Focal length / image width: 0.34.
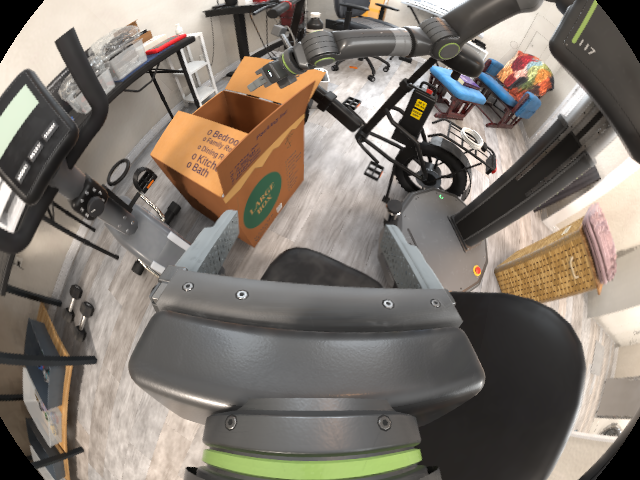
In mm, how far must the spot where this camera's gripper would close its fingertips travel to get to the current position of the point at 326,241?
903

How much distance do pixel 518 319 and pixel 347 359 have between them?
0.279 meters

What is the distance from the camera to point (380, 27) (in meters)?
1.228

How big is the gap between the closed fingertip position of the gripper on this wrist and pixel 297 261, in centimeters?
35.6

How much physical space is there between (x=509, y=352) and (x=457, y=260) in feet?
2.361

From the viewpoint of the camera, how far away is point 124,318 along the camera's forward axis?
82.9 cm

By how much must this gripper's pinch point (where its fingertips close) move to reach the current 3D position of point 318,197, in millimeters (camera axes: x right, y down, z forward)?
(-2, -216, 986)

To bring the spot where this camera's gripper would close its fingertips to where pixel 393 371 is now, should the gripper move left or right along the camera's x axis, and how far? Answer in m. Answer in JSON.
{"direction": "right", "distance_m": 0.026}

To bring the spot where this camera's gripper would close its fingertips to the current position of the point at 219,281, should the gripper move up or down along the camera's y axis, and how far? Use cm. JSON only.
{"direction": "down", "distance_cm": 2.3}

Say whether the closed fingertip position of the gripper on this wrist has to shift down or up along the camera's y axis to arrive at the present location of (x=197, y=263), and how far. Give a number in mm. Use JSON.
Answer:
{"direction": "down", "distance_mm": 20}

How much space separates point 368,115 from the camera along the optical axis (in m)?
1.436

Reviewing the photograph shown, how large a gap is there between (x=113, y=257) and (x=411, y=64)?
11.311 ft

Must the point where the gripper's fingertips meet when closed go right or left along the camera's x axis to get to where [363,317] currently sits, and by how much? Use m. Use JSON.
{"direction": "right", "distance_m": 0.020}

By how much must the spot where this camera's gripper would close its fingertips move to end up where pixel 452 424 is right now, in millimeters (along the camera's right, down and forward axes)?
(171, 239, 6)

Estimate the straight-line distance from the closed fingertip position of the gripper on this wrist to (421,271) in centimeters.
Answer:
8.5

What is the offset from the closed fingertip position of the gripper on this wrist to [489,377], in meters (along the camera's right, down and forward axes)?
(0.210, 0.174, 0.008)

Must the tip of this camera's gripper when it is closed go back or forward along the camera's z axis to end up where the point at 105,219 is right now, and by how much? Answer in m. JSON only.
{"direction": "forward", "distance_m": 0.230}

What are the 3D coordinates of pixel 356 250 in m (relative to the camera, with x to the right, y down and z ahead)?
(0.177, 0.051, 1.059)

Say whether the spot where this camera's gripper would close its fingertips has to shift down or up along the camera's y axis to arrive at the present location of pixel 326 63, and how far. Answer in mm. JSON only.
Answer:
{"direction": "up", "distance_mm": 345}

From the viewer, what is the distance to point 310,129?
1.334 m
